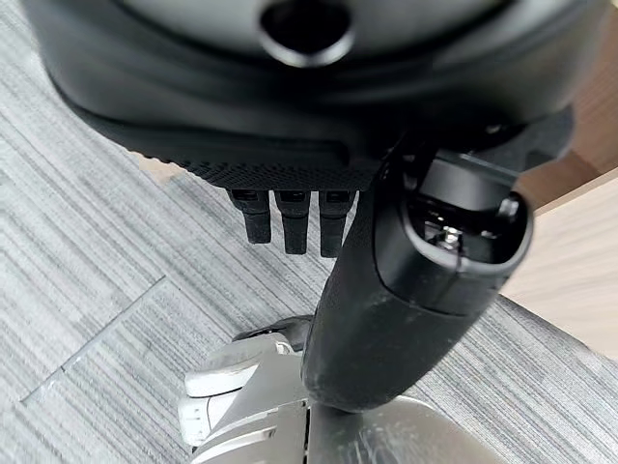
(1) Range to the spot at (186, 279), in cm? Leave out the unit.
Solution: 52.0
(2) In terms of distance to the camera, which is greater: the spot at (93, 376) or the spot at (66, 155)?
Solution: spot at (66, 155)
(3) Who's closer to the camera, the spot at (12, 96) or the spot at (154, 379)?
Solution: spot at (154, 379)
(4) How far into the scene is the spot at (59, 258), counting from the camera, in cm? Leave out the unit.
Solution: 50.7
(5) Estimate the distance that separates the spot at (214, 350) and the spot at (186, 279). (Unit: cm) Leave out the unit.
Solution: 13.2
